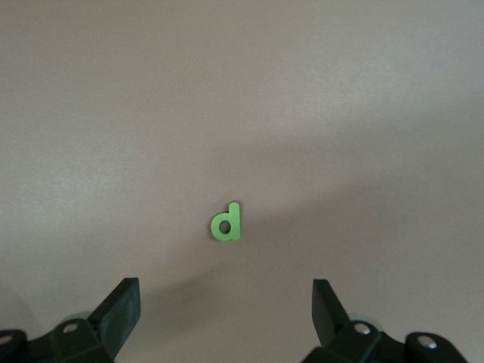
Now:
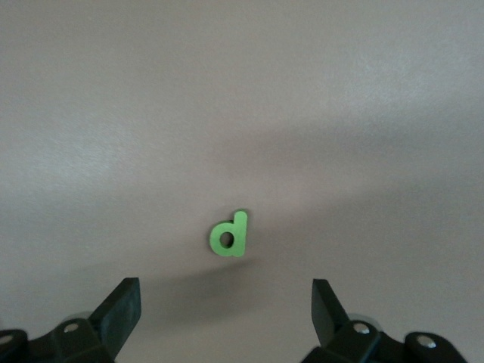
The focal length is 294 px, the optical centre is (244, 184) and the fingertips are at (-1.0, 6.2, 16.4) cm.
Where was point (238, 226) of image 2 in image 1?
[233, 215]
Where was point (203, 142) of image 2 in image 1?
[197, 151]
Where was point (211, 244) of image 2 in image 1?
[212, 232]
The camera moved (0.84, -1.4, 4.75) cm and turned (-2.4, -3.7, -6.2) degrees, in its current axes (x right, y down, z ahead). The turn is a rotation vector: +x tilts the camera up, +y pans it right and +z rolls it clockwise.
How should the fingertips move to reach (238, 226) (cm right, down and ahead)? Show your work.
Same point in image 1: (233, 215)
Lens distortion: small
With the camera's turn undone = (233, 215) rotated by (2.4, 3.7, 6.2) degrees = (249, 202)
Shift in y = 202 - 226 = -24 px
Pixels from centre = 202 - 184 = 18 px
Depth = (focal length × move down - pixels from centre × move ahead) / shift = (294 × (-1.4) - 18 × 4.75) / (-24) = (-411.6 - 85.5) / (-24) = -497.1 / (-24) = 20.7 cm
Right of the camera = (x - centre x) × depth / focal length = (238 - 244) × 20.7 / 294 = -0.4 cm
Down from the camera = (y - centre y) × depth / focal length = (226 - 184) × 20.7 / 294 = 3.0 cm
Offset = (right, down, depth) - fingertips = (-0.4, 3.0, 20.7) - (-1.0, 6.2, 16.4) = (0.6, -3.2, 4.3) cm
Between the fingers? no
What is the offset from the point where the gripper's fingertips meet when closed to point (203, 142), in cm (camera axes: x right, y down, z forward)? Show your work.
Same point in image 1: (197, 151)
Lens distortion: small
With the camera's turn undone = (197, 151) rotated by (2.4, 3.7, 6.2) degrees = (221, 135)
Shift in x = 221 - 203 = 18 px
Pixels from centre = 221 - 244 = -23 px
Depth = (focal length × move right - pixels from centre × move ahead) / shift = (294 × 0.84 - (-23) × 4.75) / 18 = (246.96 - (-109.25)) / 18 = 356.21 / 18 = 19.8 cm
Right of the camera = (x - centre x) × depth / focal length = (203 - 244) × 19.8 / 294 = -2.8 cm
Down from the camera = (y - centre y) × depth / focal length = (142 - 184) × 19.8 / 294 = -2.8 cm
Offset = (right, down, depth) - fingertips = (-2.8, -2.8, 19.8) - (-1.0, 6.2, 16.4) = (-1.8, -9.0, 3.4) cm
Between the fingers? no
